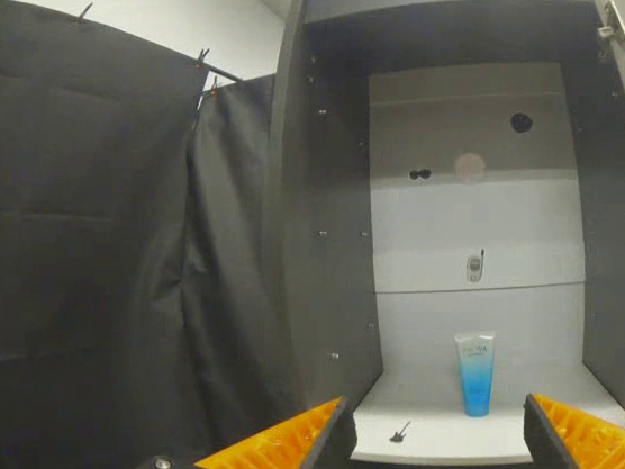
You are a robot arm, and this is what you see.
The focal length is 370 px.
measured depth of pixel (x=326, y=354) - 16 in.
pixel (x=299, y=282) camera depth - 15 in.
camera-to-pixel (x=508, y=29) distance - 15 in.
Euclidean distance pixel (x=326, y=354) to pixel (x=299, y=314) - 3 in.
